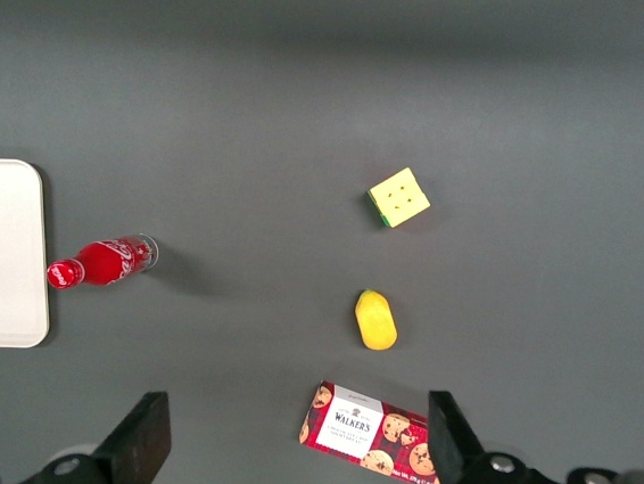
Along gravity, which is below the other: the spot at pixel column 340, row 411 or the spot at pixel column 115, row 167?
the spot at pixel column 115, row 167
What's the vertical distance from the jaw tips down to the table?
roughly 469 millimeters
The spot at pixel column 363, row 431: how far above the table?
roughly 37 millimeters
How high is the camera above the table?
roughly 618 millimeters
